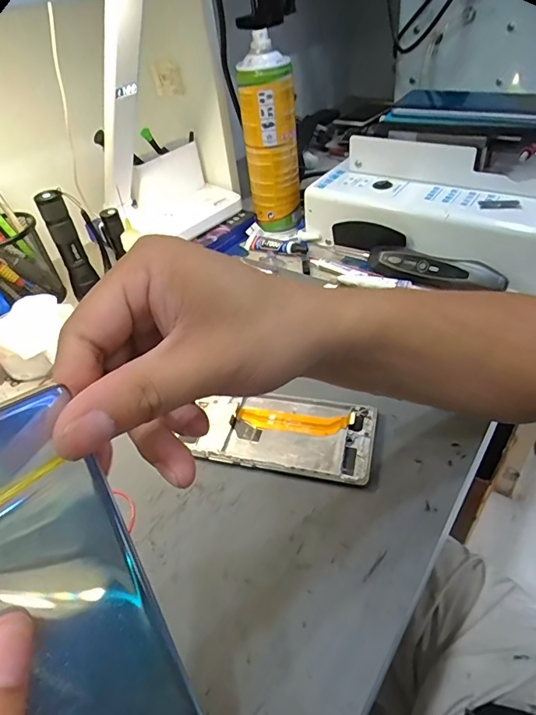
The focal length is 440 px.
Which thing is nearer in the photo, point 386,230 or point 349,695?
point 349,695

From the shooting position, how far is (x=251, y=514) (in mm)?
305

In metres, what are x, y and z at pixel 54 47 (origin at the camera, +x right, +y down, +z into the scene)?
(-0.194, -0.283, 0.404)

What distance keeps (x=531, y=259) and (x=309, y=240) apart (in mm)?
258

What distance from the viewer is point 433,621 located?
512 millimetres

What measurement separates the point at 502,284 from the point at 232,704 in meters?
0.410

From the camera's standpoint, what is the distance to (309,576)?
0.886 ft

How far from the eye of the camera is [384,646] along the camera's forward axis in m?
0.237

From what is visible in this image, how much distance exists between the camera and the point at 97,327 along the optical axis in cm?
15.2

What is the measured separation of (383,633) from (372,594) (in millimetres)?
21

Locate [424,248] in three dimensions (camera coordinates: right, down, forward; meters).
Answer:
(0.176, -0.122, 0.500)

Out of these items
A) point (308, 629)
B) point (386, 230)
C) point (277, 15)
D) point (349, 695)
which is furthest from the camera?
point (277, 15)

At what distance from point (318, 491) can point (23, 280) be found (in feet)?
1.390

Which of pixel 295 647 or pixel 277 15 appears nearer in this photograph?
pixel 295 647

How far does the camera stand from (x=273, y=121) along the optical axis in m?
0.528

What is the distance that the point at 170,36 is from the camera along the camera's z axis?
555mm

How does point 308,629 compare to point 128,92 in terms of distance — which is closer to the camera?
point 308,629

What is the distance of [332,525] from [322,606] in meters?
0.050

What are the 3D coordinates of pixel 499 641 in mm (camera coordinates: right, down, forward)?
(242, 296, 463)

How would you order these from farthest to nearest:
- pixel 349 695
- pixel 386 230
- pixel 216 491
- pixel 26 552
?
pixel 386 230
pixel 216 491
pixel 349 695
pixel 26 552

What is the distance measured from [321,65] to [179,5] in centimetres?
65.8

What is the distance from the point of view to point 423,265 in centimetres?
46.2

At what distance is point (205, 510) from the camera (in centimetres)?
30.9
